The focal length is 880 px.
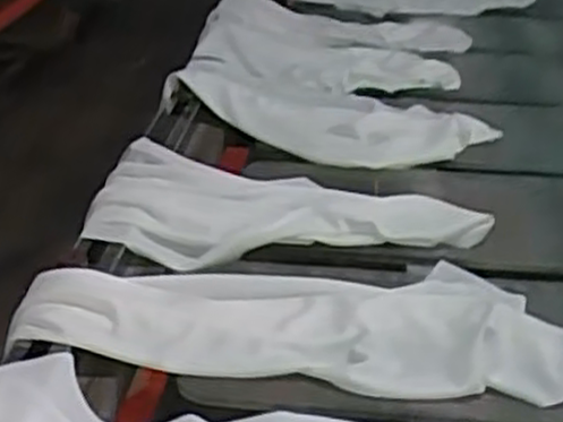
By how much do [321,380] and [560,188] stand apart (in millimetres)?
507

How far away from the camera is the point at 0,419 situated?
0.60m

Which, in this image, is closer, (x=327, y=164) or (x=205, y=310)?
(x=205, y=310)

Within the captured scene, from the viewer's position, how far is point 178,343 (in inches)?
27.87

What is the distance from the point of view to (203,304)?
29.50 inches

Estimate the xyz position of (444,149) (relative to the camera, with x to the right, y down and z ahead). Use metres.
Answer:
(0.195, -0.073, 1.053)

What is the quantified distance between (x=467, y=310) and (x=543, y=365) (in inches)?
3.18

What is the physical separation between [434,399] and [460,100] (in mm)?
731

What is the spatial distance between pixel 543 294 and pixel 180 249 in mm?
344

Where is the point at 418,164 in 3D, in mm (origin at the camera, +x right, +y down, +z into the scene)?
(164, -56, 1056)

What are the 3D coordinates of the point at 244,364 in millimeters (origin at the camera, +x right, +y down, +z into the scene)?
(-30, 122, 699)

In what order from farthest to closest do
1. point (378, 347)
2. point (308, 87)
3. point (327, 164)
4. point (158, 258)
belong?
point (308, 87) → point (327, 164) → point (158, 258) → point (378, 347)

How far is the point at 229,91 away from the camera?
122.3 cm

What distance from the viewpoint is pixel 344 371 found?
0.69m

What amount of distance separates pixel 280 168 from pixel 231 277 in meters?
0.30

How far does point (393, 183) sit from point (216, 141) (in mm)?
285

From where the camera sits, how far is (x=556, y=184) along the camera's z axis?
1.08m

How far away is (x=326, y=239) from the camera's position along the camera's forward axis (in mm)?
875

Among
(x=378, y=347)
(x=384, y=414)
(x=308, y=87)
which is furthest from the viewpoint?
(x=308, y=87)

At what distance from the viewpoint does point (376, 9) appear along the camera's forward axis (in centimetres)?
178.3

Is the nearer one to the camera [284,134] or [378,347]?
[378,347]

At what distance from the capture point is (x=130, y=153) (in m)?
0.95

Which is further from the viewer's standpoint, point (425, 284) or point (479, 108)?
point (479, 108)
